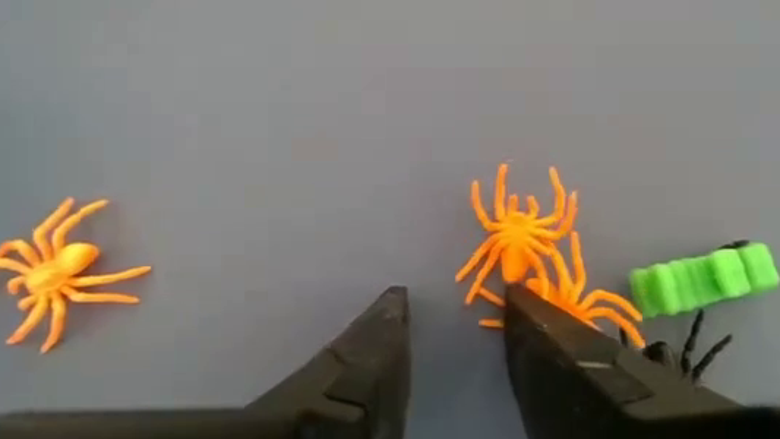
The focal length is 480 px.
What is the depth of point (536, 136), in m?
0.11
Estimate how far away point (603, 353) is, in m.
0.07
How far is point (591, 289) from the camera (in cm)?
10.6
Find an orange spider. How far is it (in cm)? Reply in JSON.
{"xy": [523, 237], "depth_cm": 10.5}
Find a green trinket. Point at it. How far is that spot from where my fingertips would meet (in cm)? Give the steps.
Where the fingertips would meet: at (452, 317), depth ≈ 10.9 cm
Green trinket: at (703, 278), depth ≈ 10.1 cm
Forward = object depth - fingertip depth = 10.1 - 10.9 = -0.8 cm
Right of the fingertips ≈ 5.3 cm
Down from the fingertips ≈ -0.9 cm
Straight-line distance = √(forward² + right² + down²) = √((-0.8)² + 5.3² + (-0.9)²) = 5.4 cm
